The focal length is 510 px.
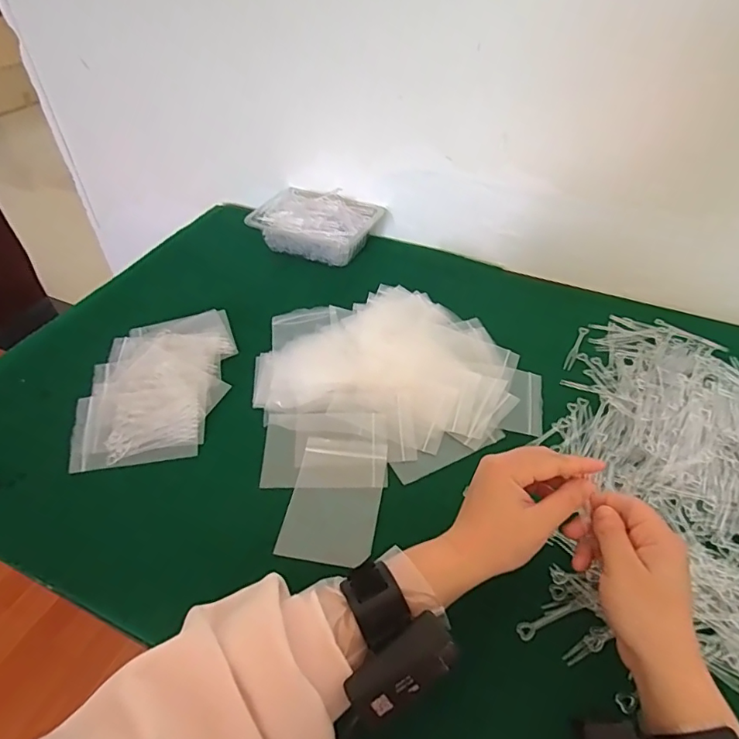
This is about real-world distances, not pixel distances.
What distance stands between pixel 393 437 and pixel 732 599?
302 mm

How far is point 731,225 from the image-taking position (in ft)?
1.898

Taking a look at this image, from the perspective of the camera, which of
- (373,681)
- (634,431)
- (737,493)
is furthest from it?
(634,431)

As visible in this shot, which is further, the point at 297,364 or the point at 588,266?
the point at 588,266

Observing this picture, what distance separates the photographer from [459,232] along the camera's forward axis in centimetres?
73.0

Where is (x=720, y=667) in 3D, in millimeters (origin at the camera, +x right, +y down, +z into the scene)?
(251, 213, 366)

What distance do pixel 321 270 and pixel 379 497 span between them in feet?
1.259

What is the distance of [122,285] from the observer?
2.195ft

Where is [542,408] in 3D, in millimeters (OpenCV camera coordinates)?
(185, 42, 546)

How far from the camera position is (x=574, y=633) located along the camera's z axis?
0.386 metres

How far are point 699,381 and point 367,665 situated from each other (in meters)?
0.456

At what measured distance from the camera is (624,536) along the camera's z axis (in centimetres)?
36.2

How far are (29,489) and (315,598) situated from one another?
0.318 m

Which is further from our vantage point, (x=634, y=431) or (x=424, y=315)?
(x=424, y=315)

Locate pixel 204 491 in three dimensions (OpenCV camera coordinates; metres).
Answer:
(-0.171, 0.126, 0.530)

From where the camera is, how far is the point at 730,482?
1.530ft

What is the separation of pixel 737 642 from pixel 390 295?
18.11 inches

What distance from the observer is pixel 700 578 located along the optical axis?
16.07 inches

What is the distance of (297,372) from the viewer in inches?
22.38

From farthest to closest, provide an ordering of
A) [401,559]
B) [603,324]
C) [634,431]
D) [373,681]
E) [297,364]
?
[603,324] → [297,364] → [634,431] → [401,559] → [373,681]

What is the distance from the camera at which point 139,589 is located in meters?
0.500

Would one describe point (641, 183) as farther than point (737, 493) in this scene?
Yes

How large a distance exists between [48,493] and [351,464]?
28.7 cm
